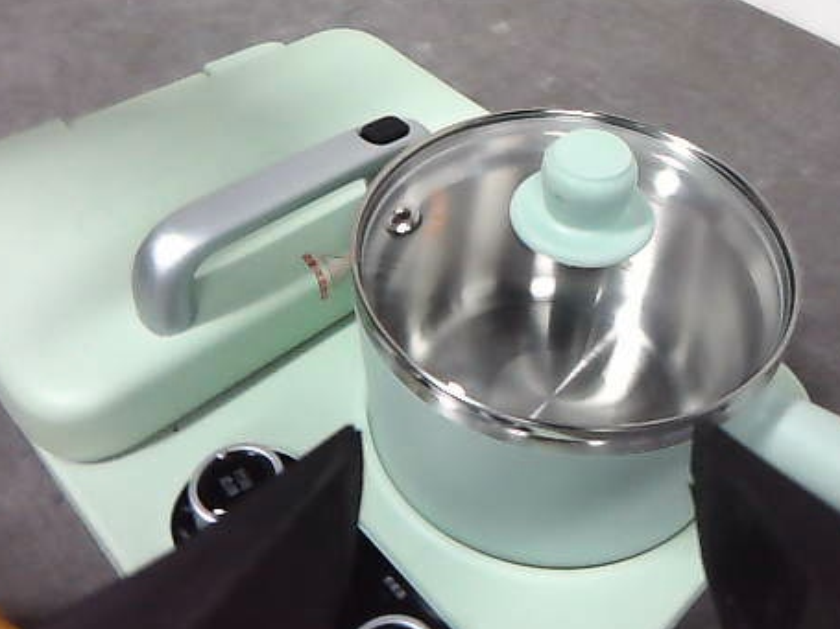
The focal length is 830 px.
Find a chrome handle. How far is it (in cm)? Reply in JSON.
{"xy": [244, 222], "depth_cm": 32.2}
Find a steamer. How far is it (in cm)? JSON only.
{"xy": [528, 486], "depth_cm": 26.6}
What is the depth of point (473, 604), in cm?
29.3
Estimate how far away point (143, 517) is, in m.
0.305
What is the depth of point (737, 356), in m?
0.295
